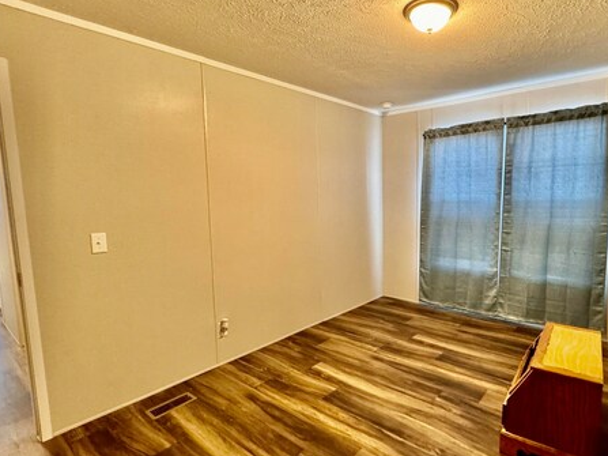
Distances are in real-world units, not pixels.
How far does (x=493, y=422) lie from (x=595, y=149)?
2.45 metres

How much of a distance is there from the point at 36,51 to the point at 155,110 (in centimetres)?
62

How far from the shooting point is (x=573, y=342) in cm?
178

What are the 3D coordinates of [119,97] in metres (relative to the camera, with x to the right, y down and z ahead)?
(-1.13, -0.82, 2.37)

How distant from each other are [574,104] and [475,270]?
186cm

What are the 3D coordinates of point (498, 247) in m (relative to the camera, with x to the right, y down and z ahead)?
(2.07, 0.20, 3.27)

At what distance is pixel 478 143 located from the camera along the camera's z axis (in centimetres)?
334

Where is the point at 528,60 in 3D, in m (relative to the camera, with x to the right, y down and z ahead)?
(1.80, -1.33, 2.45)

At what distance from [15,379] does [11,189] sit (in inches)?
71.9

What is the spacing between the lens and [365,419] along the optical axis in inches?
81.9

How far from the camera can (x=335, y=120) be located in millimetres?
3751

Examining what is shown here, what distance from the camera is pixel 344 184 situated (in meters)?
3.90

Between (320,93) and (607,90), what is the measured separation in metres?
2.64

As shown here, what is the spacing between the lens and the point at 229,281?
2963 mm

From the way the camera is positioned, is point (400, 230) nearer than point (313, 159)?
No

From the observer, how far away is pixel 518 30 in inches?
78.8

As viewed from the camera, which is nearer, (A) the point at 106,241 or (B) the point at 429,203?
(A) the point at 106,241

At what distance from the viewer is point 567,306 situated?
281 cm

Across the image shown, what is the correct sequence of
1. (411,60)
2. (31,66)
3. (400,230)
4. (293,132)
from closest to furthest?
1. (31,66)
2. (411,60)
3. (293,132)
4. (400,230)

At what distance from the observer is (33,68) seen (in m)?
2.11

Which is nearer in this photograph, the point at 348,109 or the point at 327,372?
the point at 327,372

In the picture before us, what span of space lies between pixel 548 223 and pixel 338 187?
2.18 m

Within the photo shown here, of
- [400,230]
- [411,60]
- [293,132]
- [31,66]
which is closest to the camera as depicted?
[31,66]
